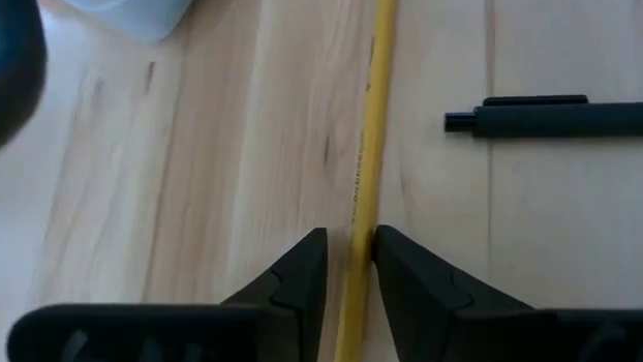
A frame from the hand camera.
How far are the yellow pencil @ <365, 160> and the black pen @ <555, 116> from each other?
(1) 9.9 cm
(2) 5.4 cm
2
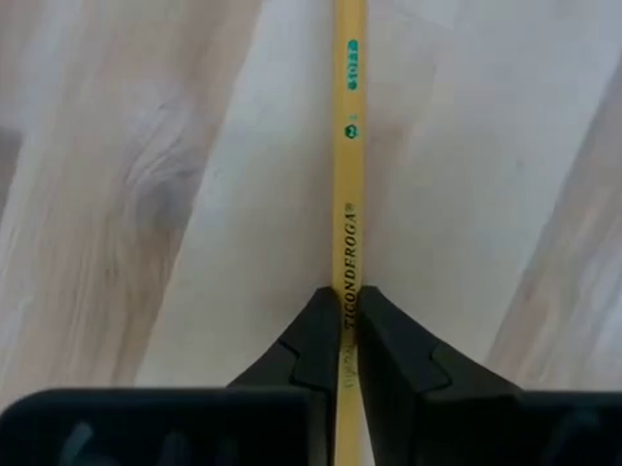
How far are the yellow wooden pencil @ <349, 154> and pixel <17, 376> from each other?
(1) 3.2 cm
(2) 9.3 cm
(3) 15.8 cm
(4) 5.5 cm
2
